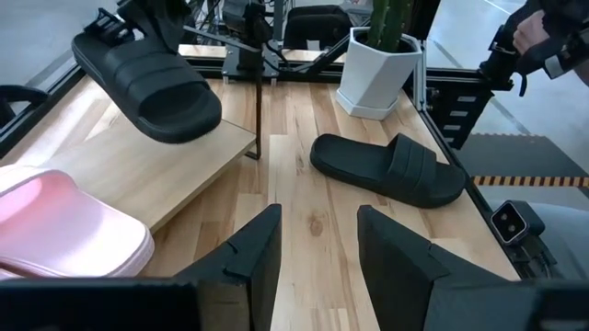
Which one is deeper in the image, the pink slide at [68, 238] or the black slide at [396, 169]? black slide
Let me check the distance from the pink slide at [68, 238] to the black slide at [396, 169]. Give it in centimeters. 39.9
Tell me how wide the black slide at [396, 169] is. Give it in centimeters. 9.8
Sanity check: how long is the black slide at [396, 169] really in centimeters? 23.7
